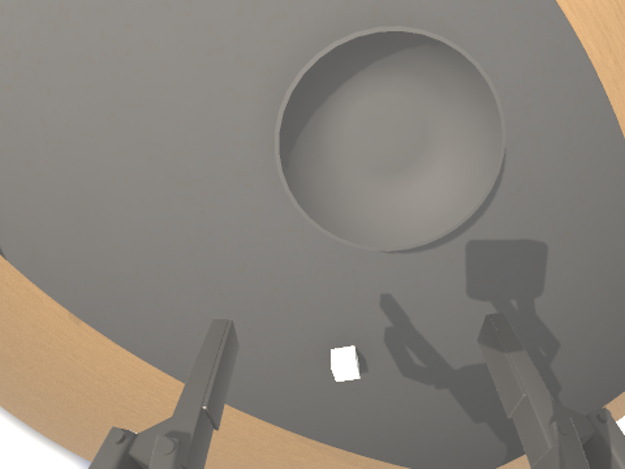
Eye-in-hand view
(1) Compute the depth of the point at (100, 93) in camera coordinates.
Solution: 22.8 centimeters.
(2) Compute the depth of the point at (397, 73) in camera coordinates.
Solution: 21.5 centimeters.
(3) Compute the depth of the cube @ (344, 364) in camera coordinates.
Solution: 34.9 centimeters.
(4) Compute the depth of the point at (246, 239) in camera coordinates.
Solution: 29.7 centimeters.
